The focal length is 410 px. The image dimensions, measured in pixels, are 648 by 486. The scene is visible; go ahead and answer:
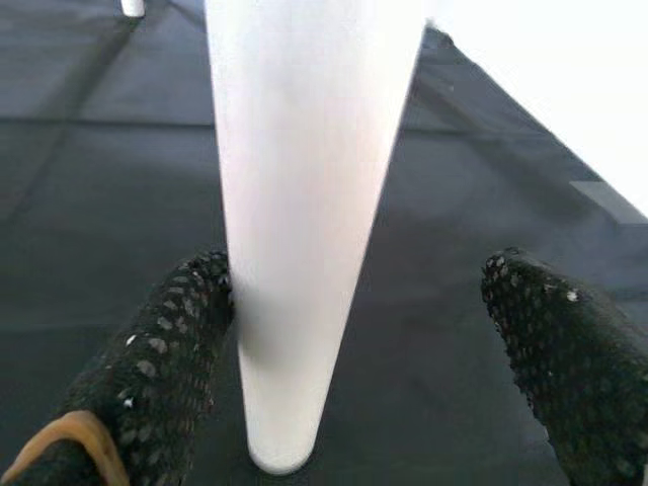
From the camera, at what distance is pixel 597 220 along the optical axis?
272mm

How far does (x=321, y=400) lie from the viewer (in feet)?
0.380

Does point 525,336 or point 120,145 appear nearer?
point 525,336

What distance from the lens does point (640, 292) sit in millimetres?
220

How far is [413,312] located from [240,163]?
0.140m

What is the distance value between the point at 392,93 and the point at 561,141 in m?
0.370

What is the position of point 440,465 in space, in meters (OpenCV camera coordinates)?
(0.040, 0.077, 0.138)

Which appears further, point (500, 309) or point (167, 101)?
point (167, 101)

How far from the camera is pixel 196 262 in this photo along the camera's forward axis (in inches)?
3.45

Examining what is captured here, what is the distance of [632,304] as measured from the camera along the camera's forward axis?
0.213 m

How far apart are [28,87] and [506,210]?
0.372m

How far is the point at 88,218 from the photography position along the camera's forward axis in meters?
0.216

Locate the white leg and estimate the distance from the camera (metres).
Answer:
(304, 203), 0.066 metres

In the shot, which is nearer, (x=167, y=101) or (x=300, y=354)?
(x=300, y=354)

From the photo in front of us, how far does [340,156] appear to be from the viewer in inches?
2.44

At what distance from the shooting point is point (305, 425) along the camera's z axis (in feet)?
0.385

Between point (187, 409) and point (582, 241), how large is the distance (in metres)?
0.261

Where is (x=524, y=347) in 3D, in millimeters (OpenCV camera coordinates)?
(39, 21, 78)
